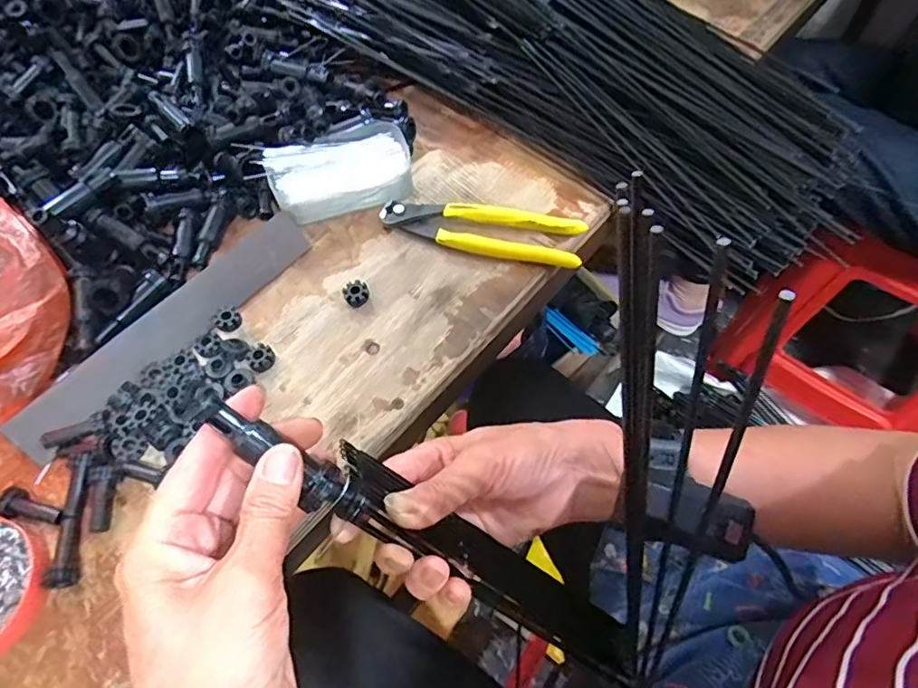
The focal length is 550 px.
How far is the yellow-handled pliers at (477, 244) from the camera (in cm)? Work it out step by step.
Opposite edges: (383, 206), (580, 235)
True size parallel to the image plane ≈ 16.4 cm
Size in the image = √((580 - 383)² + (235 - 206)²) = 199 px
Distance = focal length × true size / size in the image = 550 × 16.4 / 199 = 45.3 cm
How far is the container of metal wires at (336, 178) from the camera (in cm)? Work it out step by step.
Opposite edges: (271, 192), (410, 152)
True size parallel to the image plane ≈ 12.6 cm
Size in the image = √((410 - 271)² + (192 - 152)²) = 145 px
Distance = focal length × true size / size in the image = 550 × 12.6 / 145 = 47.8 cm
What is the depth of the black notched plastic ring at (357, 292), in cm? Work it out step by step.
Opposite edges: (356, 279), (356, 308)
True size parallel to the image plane ≈ 2.2 cm
Size in the image = 308 - 279 = 29 px
Distance = focal length × true size / size in the image = 550 × 2.2 / 29 = 41.7 cm
